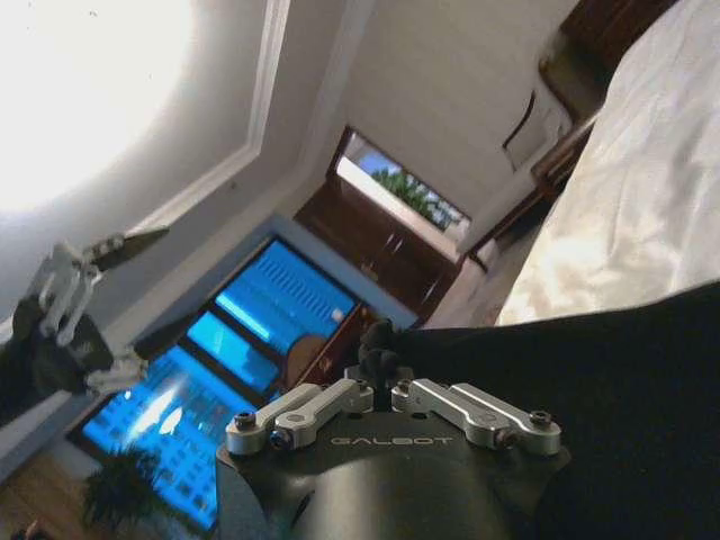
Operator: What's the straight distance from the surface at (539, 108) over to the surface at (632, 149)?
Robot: ~3.06m.
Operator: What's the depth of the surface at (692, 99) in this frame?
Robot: ~0.64m.
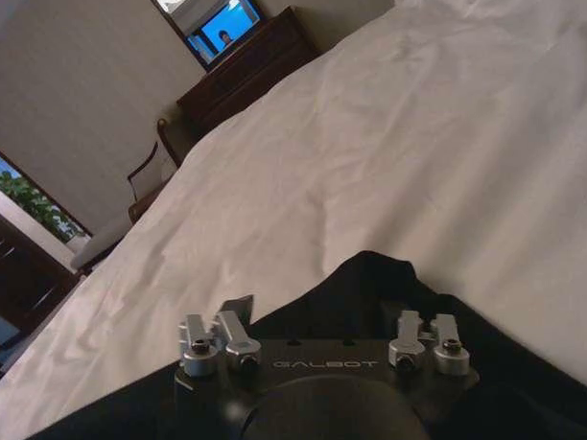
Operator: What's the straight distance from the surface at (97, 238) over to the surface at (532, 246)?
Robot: ~3.95m.
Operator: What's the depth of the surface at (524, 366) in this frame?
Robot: ~0.15m.
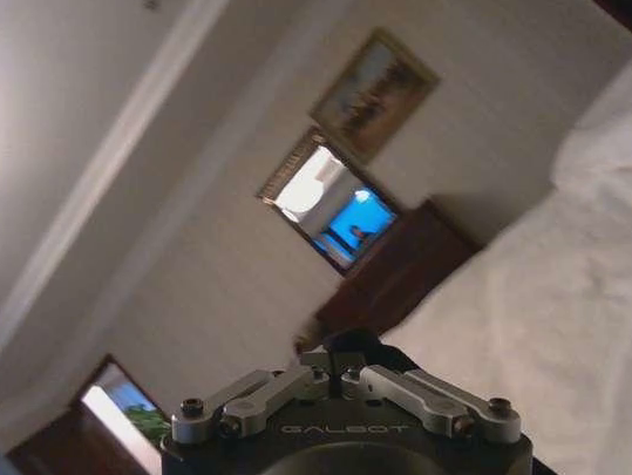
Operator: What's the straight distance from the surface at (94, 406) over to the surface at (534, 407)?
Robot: ~5.25m.
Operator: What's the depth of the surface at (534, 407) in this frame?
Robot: ~0.50m.
